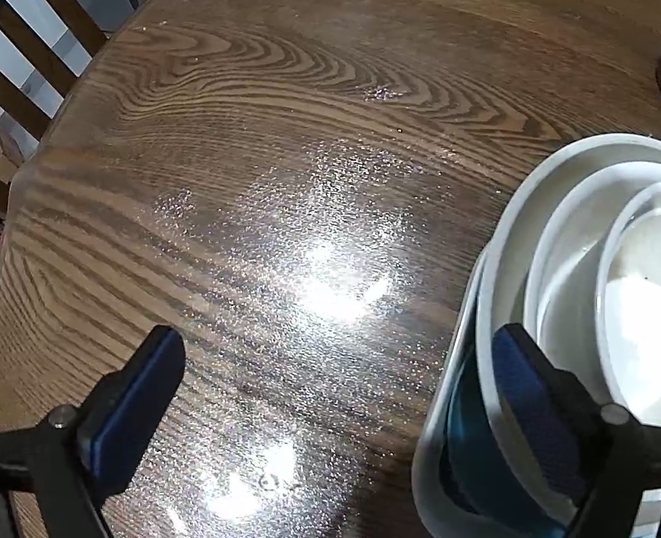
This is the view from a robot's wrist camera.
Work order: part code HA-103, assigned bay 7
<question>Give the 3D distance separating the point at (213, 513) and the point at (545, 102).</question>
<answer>27.3 cm</answer>
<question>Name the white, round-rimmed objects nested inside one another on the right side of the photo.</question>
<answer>They look like nested white bowls or containers.</answer>
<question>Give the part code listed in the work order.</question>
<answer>The part code is HA-103.</answer>
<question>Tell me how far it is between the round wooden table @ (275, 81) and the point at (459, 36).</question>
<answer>11.9 cm</answer>
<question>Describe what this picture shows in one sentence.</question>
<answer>A gripper with dark blue pads is positioned over a shiny brown table, with one finger inside a stack of nested white containers on the right.</answer>
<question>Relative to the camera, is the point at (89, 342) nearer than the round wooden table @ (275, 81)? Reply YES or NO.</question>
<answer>YES</answer>
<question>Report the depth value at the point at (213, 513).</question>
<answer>15.5 cm</answer>
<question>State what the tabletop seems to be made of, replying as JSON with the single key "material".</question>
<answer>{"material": "wood"}</answer>
